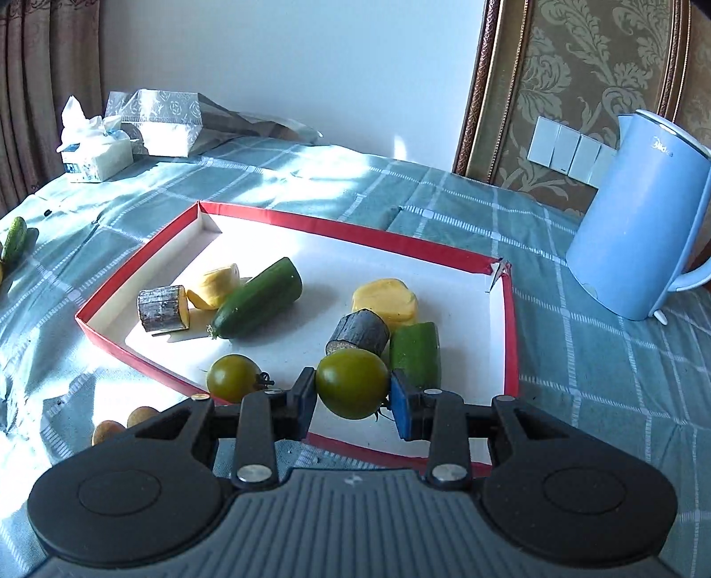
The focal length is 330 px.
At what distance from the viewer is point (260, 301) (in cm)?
22.9

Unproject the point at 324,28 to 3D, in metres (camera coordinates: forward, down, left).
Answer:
(0.526, -0.556, 0.058)

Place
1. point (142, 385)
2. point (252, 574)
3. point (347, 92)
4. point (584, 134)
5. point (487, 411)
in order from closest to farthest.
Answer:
1. point (252, 574)
2. point (487, 411)
3. point (142, 385)
4. point (584, 134)
5. point (347, 92)

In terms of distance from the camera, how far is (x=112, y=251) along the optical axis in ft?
0.97

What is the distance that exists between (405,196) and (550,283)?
0.22 meters

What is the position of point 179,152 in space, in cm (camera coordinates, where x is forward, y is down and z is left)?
(47.9, -24.6, 29.7)

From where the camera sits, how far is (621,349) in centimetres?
25.9

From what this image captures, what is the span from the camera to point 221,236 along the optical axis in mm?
325

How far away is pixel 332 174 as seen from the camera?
0.47 metres

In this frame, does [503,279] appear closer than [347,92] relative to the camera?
Yes

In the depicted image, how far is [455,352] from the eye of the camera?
241 mm

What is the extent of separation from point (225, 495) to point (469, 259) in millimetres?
278

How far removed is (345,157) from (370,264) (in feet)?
1.00

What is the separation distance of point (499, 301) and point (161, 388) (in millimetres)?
271

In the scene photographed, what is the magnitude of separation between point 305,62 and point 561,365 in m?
0.72

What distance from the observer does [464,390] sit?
21.7 centimetres

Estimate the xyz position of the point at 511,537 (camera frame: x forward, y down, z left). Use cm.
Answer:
(3.7, 3.8, -2.5)

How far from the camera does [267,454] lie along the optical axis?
63 millimetres

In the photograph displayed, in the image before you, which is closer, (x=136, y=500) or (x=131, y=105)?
(x=136, y=500)

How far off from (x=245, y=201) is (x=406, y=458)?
353mm

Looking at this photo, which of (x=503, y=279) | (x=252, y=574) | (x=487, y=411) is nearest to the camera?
(x=252, y=574)

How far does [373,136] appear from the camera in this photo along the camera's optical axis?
653 mm

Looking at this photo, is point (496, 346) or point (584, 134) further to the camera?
point (584, 134)
